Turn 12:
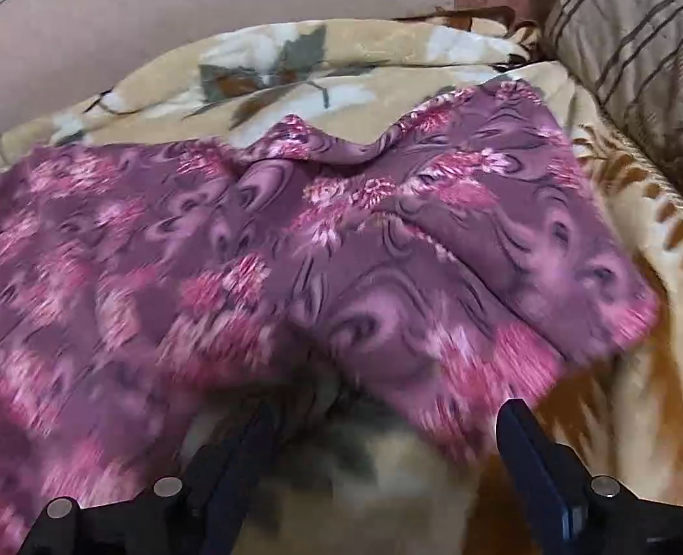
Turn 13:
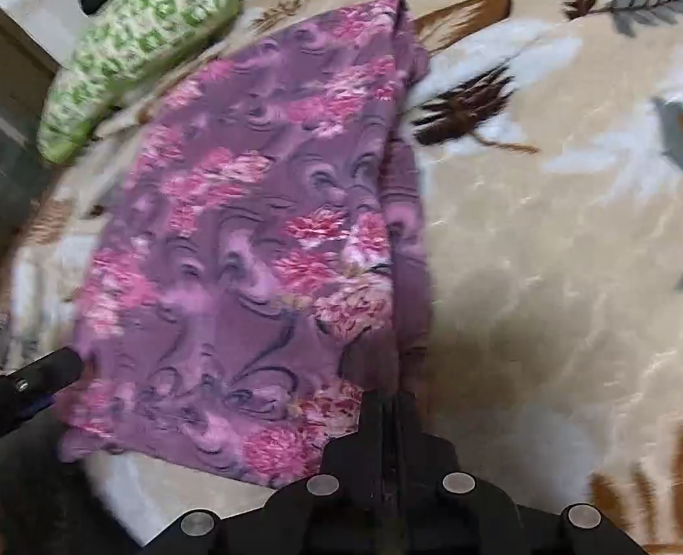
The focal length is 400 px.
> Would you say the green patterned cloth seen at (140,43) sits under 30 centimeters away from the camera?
nope
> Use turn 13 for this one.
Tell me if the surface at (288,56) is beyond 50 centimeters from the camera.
nope
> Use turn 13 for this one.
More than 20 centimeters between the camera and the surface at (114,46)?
yep
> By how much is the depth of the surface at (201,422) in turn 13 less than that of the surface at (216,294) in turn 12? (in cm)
2.2 centimeters
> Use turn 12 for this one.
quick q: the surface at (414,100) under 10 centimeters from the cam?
nope
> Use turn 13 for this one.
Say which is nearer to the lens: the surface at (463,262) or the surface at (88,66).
the surface at (463,262)
